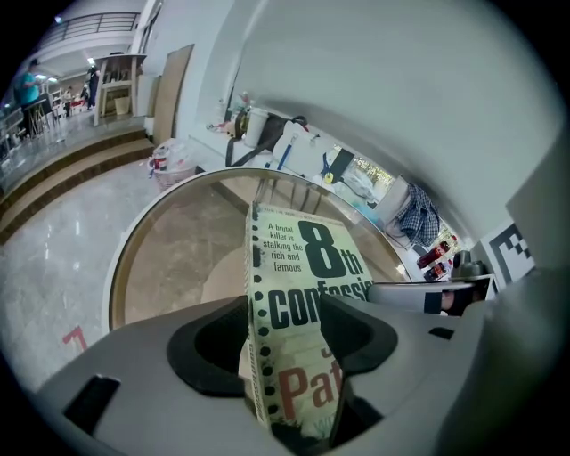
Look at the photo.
For the log: distance between pixel (359, 199) and pixel (227, 310)? [meters] Around 0.626 m.
For the log: distance between pixel (313, 313) and pixel (391, 249)? [meters] Around 0.398 m.
For the log: distance between pixel (260, 130) and pixel (349, 137)? [meters] Around 0.434 m.
